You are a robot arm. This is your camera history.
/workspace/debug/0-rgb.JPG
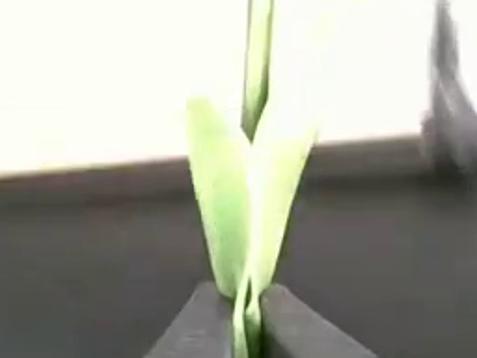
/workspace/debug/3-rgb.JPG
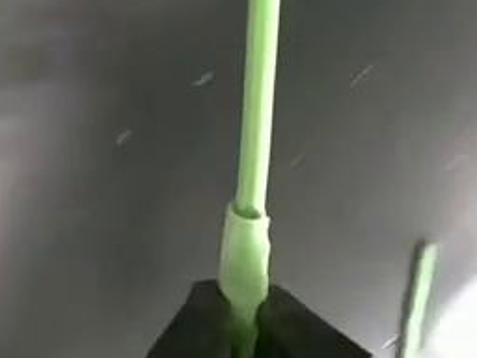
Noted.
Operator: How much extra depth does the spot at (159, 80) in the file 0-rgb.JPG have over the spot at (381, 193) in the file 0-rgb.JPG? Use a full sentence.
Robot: The front-to-back separation from the spot at (381, 193) in the file 0-rgb.JPG back to the spot at (159, 80) in the file 0-rgb.JPG is 1323 millimeters.
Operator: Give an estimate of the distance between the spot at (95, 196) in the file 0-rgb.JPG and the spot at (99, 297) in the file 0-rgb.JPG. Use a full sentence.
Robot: The distance separating the spot at (95, 196) in the file 0-rgb.JPG and the spot at (99, 297) in the file 0-rgb.JPG is roughly 60 millimeters.
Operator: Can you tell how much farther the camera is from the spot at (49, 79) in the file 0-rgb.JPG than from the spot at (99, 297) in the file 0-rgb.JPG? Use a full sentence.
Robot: The depth gap between the spot at (99, 297) in the file 0-rgb.JPG and the farther spot at (49, 79) in the file 0-rgb.JPG is 1448 millimeters.
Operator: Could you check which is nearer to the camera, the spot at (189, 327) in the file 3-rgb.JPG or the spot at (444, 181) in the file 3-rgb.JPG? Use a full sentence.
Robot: When the spot at (189, 327) in the file 3-rgb.JPG and the spot at (444, 181) in the file 3-rgb.JPG are compared by distance to the camera, the closer is the spot at (189, 327) in the file 3-rgb.JPG.
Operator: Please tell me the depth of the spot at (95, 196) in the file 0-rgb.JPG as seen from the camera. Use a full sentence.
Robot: From the lens, the spot at (95, 196) in the file 0-rgb.JPG is about 343 millimeters away.
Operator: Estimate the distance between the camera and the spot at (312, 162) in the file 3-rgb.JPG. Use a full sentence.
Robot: The spot at (312, 162) in the file 3-rgb.JPG sits 241 millimeters from the camera.
